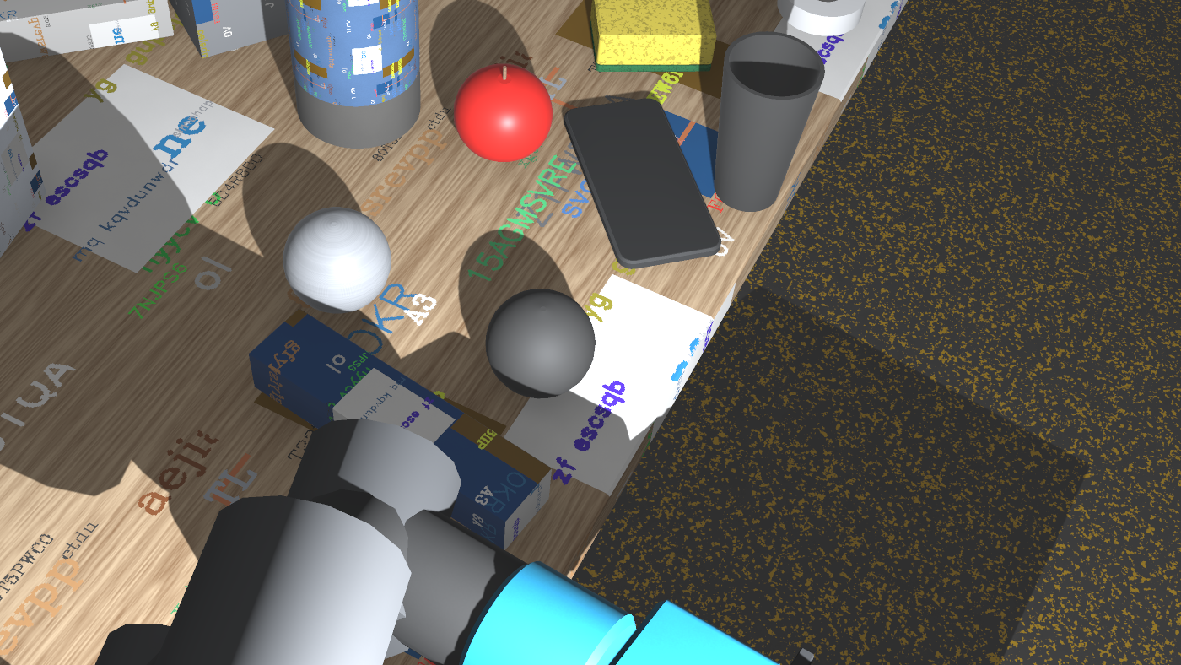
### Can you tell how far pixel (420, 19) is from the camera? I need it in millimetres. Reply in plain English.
Close to 1099 mm.

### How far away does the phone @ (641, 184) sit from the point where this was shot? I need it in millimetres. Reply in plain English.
Estimated at 997 mm.

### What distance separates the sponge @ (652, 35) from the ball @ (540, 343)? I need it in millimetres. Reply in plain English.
Around 320 mm, point to point.

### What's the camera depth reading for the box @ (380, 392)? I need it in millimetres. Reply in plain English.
The camera is 839 mm from the box @ (380, 392).

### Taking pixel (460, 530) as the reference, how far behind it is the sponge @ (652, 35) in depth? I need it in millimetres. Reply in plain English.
Depth difference is 478 mm.

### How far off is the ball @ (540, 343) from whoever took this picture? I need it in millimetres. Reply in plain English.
The ball @ (540, 343) sits about 840 mm away.

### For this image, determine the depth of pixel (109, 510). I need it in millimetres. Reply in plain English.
It's about 818 mm away.

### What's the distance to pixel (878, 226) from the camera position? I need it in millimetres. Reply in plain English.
It's about 1968 mm away.

